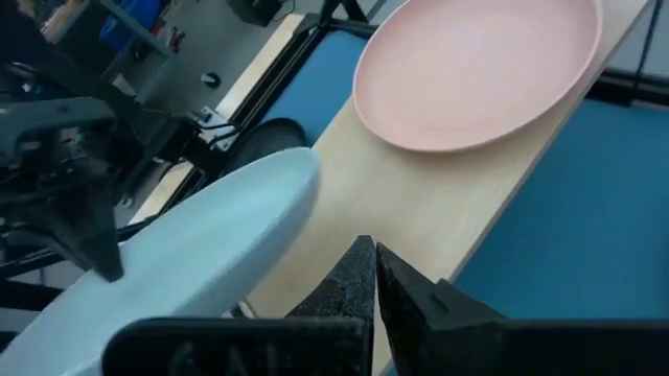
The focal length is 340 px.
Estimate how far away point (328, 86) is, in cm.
62.3
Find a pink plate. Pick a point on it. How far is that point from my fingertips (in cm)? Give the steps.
Where the fingertips would meet: at (368, 247), depth ≈ 10.9 cm
Pink plate: at (473, 63), depth ≈ 31.2 cm
Forward = object depth − fingertip depth = 31.2 − 10.9 = 20.3 cm
Right of the fingertips ≈ 11.7 cm
Down from the fingertips ≈ -13.6 cm
Straight-line distance = √(forward² + right² + down²) = √(20.3² + 11.7² + (-13.6)²) = 27.1 cm
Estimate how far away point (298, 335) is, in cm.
3.6
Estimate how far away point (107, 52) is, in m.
2.957
